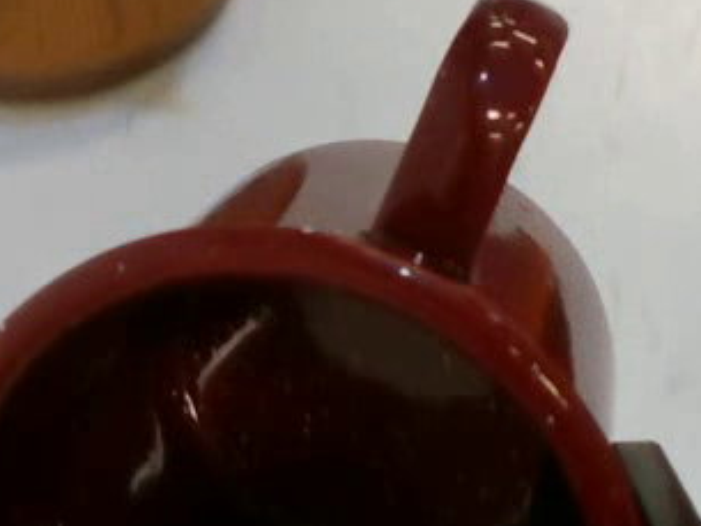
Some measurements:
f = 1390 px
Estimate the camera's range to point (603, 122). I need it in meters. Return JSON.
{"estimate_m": 0.43}
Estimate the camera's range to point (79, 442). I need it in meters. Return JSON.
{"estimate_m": 0.20}
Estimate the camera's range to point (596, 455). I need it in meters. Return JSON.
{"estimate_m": 0.15}
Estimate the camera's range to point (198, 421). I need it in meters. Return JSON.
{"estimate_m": 0.23}
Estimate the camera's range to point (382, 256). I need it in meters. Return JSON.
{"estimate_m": 0.15}
